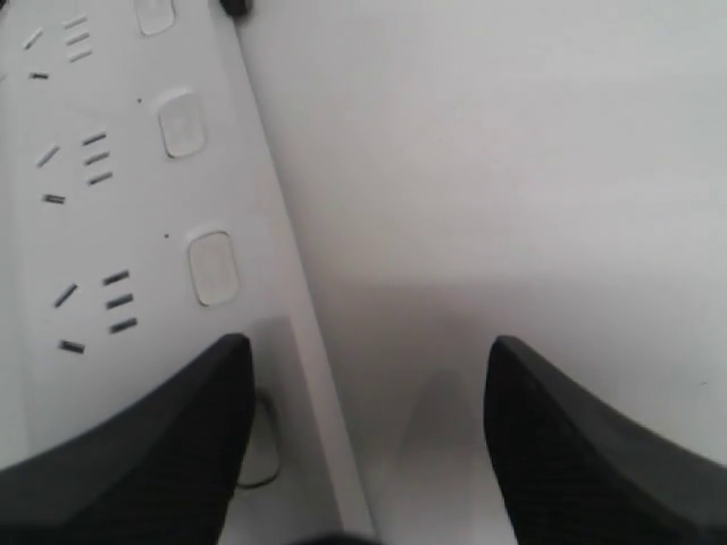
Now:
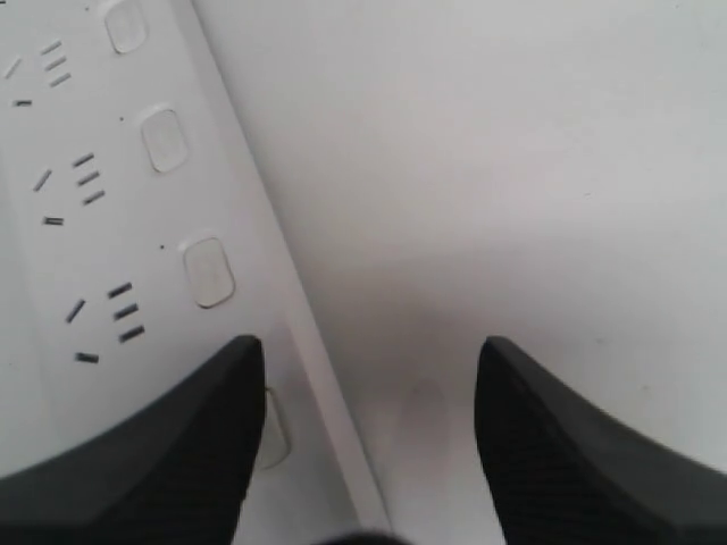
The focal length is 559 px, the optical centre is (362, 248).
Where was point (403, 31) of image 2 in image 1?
[497, 147]
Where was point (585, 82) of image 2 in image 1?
[714, 239]
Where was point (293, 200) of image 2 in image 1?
[353, 332]
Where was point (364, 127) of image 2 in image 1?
[443, 255]
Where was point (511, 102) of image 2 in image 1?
[623, 251]
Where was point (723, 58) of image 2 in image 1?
out of view
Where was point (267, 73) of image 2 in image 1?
[333, 174]
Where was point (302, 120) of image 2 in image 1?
[370, 237]
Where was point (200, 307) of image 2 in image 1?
moved
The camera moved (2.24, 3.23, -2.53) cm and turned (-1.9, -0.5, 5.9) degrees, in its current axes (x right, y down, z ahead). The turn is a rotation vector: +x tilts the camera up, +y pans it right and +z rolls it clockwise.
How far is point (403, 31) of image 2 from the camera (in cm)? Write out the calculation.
Same point in image 1: (497, 147)
Lens distortion: small
Corrected for the turn = (497, 147) rotated by (1.9, 0.5, -5.9) degrees = (491, 114)
Disparity in x = 491 − 403 = 88 px
Pixels from centre = 491 − 362 = 129 px
Depth = (focal length × move right − pixels from centre × move ahead) / disparity = (559 × 2.24 − 129 × (-2.53)) / 88 = (1252.16 − (-326.37)) / 88 = 1578.53 / 88 = 17.9 cm
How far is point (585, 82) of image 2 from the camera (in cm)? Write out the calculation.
Same point in image 1: (714, 239)
Lens distortion: small
Corrected for the turn = (714, 239) rotated by (1.9, 0.5, -5.9) degrees = (718, 184)
Disparity in x = 718 − 585 = 133 px
Pixels from centre = 718 − 362 = 356 px
Depth = (focal length × move right − pixels from centre × move ahead) / disparity = (559 × 2.24 − 356 × (-2.53)) / 133 = (1252.16 − (-900.68)) / 133 = 2152.84 / 133 = 16.2 cm
